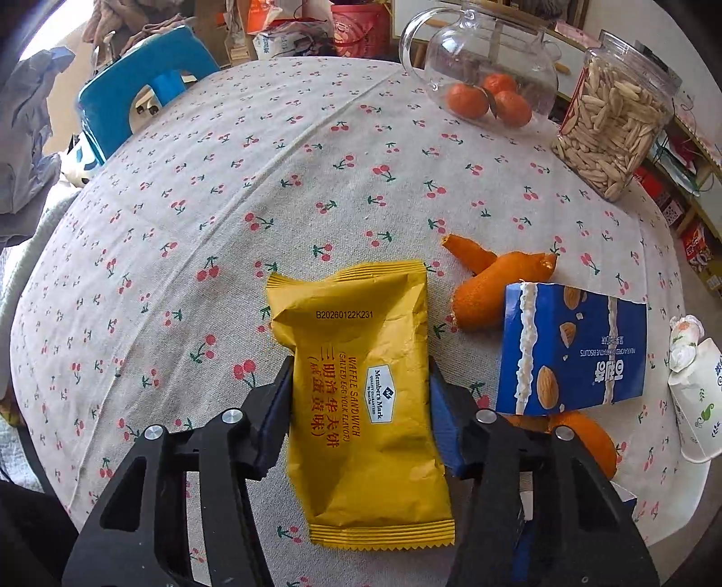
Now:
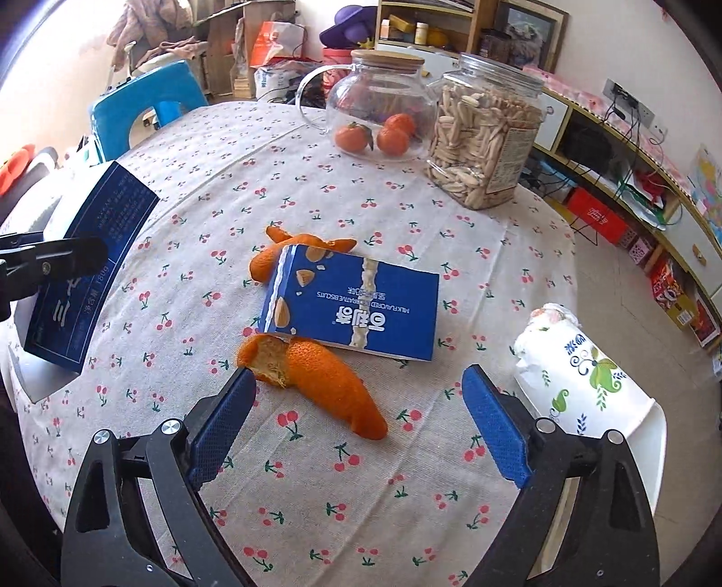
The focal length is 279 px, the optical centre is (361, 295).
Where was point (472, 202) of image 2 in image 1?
[611, 195]
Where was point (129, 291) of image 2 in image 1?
[208, 361]
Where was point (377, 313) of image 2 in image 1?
[619, 361]
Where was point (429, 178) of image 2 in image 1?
[561, 159]
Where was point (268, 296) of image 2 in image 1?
[509, 360]
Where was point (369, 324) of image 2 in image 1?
[615, 375]
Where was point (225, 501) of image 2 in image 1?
out of view
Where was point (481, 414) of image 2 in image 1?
on the gripper
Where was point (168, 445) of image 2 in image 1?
on the gripper
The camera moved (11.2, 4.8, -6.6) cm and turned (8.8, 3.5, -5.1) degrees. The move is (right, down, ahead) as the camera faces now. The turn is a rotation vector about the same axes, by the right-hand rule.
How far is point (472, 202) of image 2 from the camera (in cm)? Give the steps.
Same point in image 1: (611, 195)
Lens distortion: too large to triangulate
Depth by eye ≈ 25.1 cm
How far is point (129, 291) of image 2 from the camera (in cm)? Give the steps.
Same point in image 1: (208, 361)
Lens distortion: too large to triangulate
Depth by eye ≈ 18.0 cm
